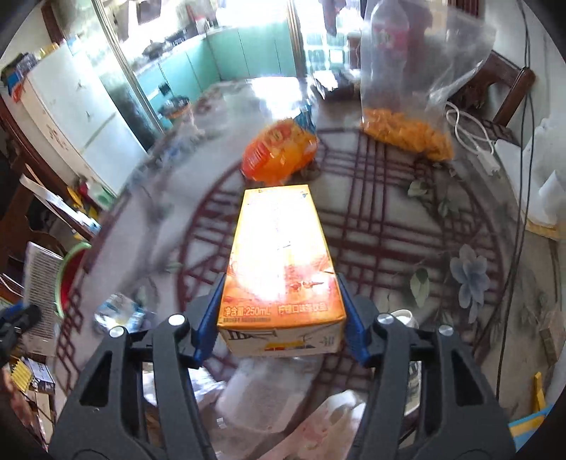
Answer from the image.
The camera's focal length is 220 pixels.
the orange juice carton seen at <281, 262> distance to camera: 11.4 cm
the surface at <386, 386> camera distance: 4.3 cm
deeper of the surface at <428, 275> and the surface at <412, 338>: The surface at <428, 275>
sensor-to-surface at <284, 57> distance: 192.2 cm
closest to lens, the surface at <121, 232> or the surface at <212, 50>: The surface at <121, 232>
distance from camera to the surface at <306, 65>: 83.8 cm
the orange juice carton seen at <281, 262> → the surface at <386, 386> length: 8.1 cm
